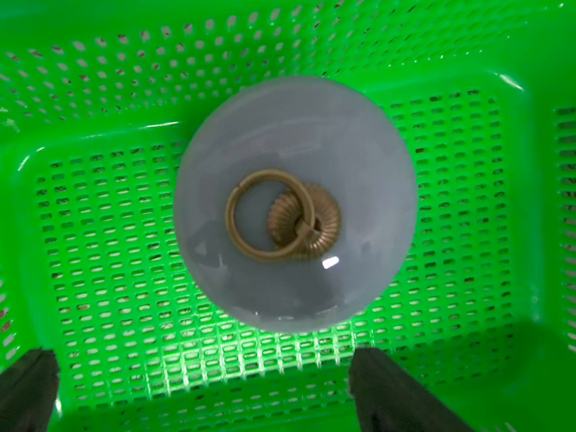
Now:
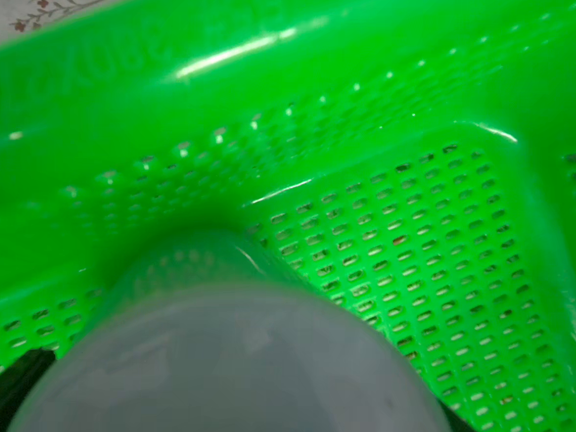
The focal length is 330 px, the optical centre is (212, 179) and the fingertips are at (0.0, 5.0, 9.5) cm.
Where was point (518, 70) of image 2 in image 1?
[538, 29]
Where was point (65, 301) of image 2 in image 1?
[175, 141]
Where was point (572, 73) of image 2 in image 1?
out of view
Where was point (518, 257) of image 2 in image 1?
[502, 182]
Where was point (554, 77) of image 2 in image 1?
[563, 39]
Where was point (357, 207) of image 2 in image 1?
[394, 120]
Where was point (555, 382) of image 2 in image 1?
[506, 276]
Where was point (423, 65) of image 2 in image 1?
out of view
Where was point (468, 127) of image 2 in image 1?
[491, 77]
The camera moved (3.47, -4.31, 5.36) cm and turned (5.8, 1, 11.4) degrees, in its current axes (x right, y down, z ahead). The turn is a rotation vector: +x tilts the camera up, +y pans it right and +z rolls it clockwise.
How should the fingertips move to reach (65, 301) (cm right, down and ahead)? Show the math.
In image 1: (175, 141)
Lens distortion: small, but non-square pixels can throw off triangulation
Depth: about 13.2 cm
Right of the camera: about -5.9 cm
Down from the camera: about 4.6 cm
From the fingertips = (right, down, depth) - fingertips = (-5.9, 4.6, 13.2) - (0.0, 5.0, 9.5) = (-5.9, -0.4, 3.7) cm
Would closing now pinch that exact spot? no
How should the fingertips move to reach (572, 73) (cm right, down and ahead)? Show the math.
In image 1: out of view, so can't triangulate
Depth: about 10.3 cm
Right of the camera: about 11.3 cm
Down from the camera: about -3.1 cm
From the fingertips = (right, down, depth) - fingertips = (11.3, -3.1, 10.3) - (0.0, 5.0, 9.5) = (11.3, -8.1, 0.8) cm
Would closing now pinch that exact spot? no
